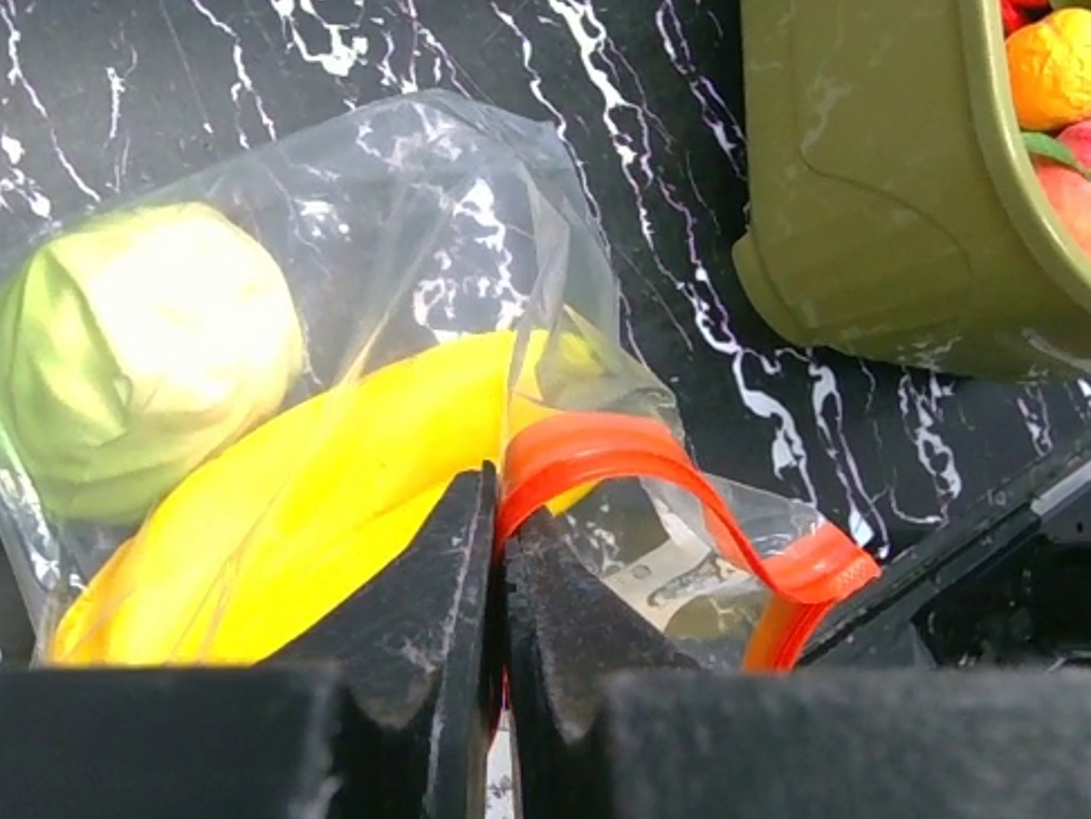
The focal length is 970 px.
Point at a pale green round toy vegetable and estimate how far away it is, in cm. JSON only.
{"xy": [133, 348], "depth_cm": 26.9}
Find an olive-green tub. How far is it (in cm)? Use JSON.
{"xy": [914, 265], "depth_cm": 40.2}
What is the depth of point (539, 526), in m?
0.12
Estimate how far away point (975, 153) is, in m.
0.36
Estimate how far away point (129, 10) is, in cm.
36.4
